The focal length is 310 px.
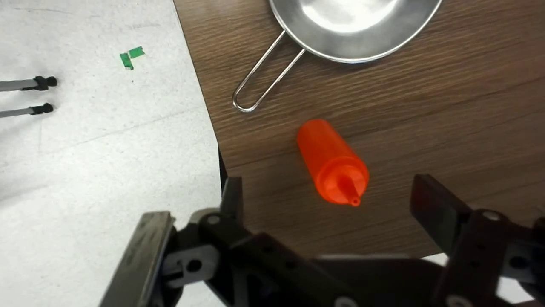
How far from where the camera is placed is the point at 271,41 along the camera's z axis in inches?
10.08

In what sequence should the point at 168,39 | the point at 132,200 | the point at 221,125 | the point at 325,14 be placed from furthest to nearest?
1. the point at 132,200
2. the point at 168,39
3. the point at 221,125
4. the point at 325,14

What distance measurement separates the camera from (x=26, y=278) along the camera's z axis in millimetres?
1118

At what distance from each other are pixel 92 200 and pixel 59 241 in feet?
0.685

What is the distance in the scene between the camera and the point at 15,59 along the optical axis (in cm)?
89.1

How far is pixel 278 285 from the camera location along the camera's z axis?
8.0cm

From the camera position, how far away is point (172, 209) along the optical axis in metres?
1.061

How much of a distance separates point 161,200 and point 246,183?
33.09 inches

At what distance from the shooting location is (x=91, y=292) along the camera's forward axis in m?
1.148

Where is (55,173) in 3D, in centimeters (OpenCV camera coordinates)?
(-69.7, 6.1, 100.2)

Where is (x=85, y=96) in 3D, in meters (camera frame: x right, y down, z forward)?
(-0.560, -0.174, 0.933)

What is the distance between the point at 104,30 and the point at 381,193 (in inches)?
35.67

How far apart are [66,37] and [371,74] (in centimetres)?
94.3

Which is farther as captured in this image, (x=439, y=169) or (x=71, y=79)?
(x=71, y=79)

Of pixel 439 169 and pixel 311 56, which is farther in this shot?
pixel 439 169

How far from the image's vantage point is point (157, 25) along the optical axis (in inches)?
34.73

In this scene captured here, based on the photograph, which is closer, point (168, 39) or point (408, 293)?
point (408, 293)

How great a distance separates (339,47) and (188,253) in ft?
0.645

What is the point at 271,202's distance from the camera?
0.300m

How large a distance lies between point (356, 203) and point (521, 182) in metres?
0.225

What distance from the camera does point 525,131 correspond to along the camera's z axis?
285mm

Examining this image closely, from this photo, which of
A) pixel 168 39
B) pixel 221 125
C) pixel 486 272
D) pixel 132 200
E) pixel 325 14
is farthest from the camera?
pixel 132 200

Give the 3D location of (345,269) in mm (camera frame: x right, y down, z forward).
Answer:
(21, 34, 91)
